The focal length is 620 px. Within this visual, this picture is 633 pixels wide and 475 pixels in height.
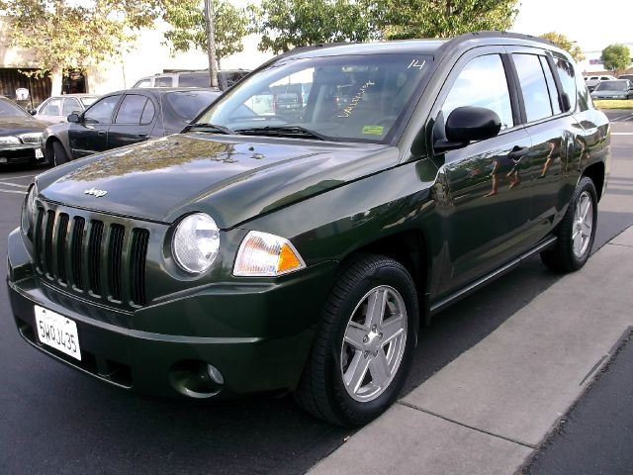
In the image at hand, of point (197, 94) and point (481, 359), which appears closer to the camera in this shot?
point (481, 359)

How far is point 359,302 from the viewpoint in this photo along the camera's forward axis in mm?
2643

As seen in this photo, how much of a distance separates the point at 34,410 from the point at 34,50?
89.2 ft

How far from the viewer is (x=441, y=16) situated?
21.2m

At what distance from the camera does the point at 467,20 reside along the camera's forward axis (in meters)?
21.6

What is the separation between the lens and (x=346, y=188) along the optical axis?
2658 millimetres

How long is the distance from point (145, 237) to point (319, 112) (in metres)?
1.47

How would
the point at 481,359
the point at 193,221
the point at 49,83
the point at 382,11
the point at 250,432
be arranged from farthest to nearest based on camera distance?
the point at 49,83, the point at 382,11, the point at 481,359, the point at 250,432, the point at 193,221

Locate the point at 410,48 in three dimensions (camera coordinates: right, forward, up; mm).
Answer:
(549, 3576, 1095)

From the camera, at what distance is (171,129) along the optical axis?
8.49 meters

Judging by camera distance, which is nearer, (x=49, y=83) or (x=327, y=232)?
(x=327, y=232)

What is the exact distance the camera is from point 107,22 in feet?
72.9

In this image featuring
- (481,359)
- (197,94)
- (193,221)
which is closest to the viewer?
(193,221)

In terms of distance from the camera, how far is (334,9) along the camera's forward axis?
25.0m

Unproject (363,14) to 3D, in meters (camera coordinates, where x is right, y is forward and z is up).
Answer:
(1.94, 25.34, 9.19)

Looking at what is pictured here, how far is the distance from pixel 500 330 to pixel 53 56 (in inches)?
871

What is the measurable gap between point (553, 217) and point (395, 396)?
2.13 metres

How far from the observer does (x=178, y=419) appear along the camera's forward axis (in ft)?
9.71

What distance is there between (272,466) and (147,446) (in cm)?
58

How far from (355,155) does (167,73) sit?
13468 mm

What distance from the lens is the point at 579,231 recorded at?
5.01 metres

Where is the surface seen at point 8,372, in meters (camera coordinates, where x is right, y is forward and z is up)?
(-1.73, 3.46, -0.76)
